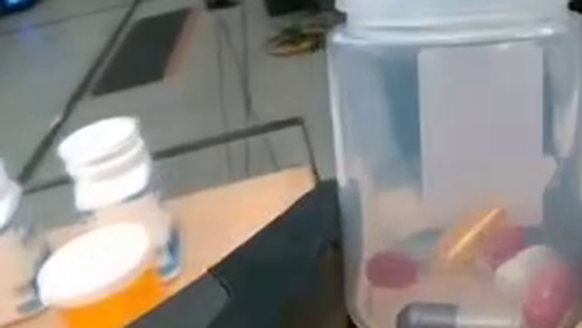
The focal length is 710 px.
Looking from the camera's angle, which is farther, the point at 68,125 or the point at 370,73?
the point at 68,125

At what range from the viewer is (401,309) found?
0.295ft

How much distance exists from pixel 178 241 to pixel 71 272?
0.109 metres

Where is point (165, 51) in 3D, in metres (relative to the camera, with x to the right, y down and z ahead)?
(-0.708, -0.654, 4.171)

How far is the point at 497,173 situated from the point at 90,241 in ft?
0.848

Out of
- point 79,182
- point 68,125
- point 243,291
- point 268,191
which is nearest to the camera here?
point 243,291

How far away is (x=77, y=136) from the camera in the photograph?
38.3 centimetres

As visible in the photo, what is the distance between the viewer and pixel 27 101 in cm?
397.4

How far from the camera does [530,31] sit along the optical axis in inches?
2.97

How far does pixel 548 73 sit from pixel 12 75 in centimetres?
480.0

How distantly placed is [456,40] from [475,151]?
14mm

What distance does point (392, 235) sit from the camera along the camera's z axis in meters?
0.088

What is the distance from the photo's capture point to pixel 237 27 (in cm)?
403.9

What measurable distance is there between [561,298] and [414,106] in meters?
0.031

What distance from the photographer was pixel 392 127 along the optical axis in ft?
0.275

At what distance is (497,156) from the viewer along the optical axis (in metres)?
0.081

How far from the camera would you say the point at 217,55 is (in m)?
3.853

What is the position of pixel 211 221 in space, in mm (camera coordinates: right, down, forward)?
(-46, 34, 438)

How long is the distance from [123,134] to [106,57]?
13.548ft

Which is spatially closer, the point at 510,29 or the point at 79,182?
the point at 510,29

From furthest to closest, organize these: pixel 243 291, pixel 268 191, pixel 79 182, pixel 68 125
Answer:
pixel 68 125, pixel 268 191, pixel 79 182, pixel 243 291

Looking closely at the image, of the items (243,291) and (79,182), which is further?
(79,182)

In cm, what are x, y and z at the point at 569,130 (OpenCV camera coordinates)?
(3.3, -0.4, 8.1)
